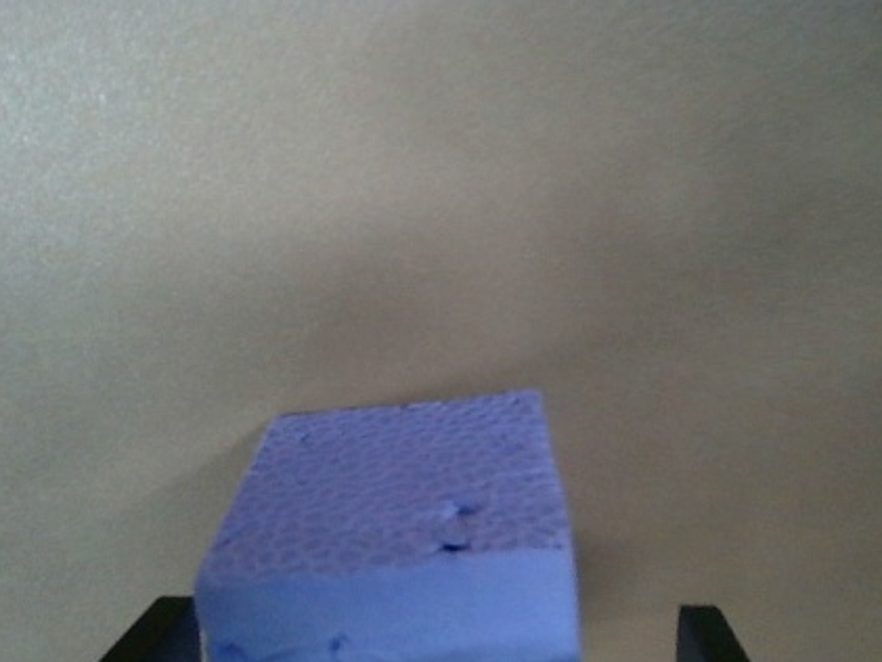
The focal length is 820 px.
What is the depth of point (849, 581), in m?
0.198
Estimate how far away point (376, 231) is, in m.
0.166
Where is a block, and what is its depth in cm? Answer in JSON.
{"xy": [388, 581], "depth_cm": 12.3}
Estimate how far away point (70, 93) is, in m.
0.155
